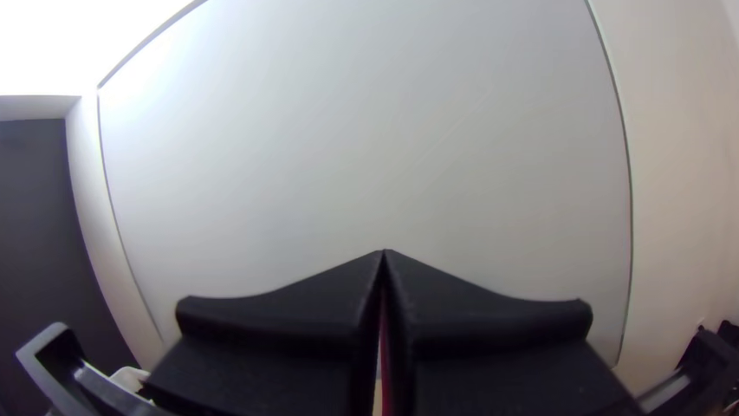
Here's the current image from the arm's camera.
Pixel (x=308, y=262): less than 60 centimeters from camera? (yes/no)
No
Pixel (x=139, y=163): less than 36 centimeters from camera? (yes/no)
No
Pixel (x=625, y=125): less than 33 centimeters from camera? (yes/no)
No
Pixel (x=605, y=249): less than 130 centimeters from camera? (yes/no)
Yes
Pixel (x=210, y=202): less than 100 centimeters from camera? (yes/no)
Yes
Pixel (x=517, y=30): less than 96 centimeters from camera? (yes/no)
Yes
